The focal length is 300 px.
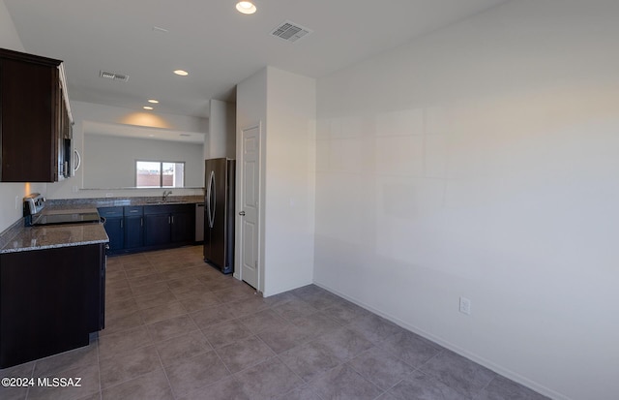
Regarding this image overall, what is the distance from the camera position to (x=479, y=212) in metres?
2.35

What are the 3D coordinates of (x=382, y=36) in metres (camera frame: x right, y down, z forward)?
(0.67, -1.51, 2.74)

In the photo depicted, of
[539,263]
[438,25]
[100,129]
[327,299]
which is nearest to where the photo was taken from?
[539,263]

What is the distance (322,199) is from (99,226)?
8.36 feet

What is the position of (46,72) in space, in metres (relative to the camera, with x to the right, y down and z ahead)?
(-1.98, -0.96, 2.24)

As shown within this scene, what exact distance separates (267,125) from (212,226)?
208cm

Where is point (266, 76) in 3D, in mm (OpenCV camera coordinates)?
(-512, -1473, 3529)

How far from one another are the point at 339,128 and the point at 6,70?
2929 mm

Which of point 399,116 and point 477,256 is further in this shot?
point 399,116

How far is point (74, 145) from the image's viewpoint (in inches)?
199

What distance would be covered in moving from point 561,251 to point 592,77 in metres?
1.10

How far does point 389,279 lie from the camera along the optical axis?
10.1ft

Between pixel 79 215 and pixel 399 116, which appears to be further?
pixel 79 215

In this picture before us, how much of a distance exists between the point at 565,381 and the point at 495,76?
7.09 feet

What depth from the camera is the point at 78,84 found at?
14.0 ft

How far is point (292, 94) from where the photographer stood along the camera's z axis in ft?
12.2

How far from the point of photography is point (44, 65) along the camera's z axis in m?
2.23

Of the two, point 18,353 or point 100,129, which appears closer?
point 18,353

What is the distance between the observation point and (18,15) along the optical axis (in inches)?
97.4

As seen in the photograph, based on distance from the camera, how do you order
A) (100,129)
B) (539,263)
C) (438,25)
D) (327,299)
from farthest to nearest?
(100,129) > (327,299) > (438,25) > (539,263)

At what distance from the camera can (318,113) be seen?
3.89 metres

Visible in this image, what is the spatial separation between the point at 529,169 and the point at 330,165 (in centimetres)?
211

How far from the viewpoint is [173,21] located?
2545 millimetres
